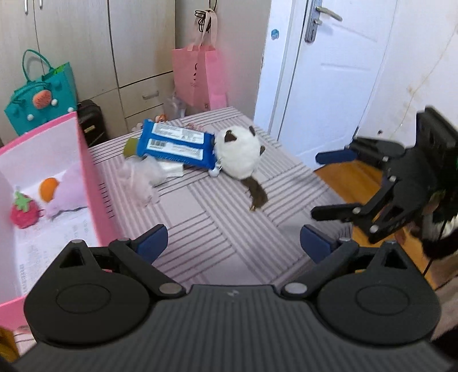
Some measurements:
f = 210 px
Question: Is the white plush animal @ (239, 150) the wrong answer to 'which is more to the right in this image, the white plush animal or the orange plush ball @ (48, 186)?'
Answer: no

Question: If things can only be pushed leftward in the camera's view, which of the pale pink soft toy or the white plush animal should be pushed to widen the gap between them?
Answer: the pale pink soft toy

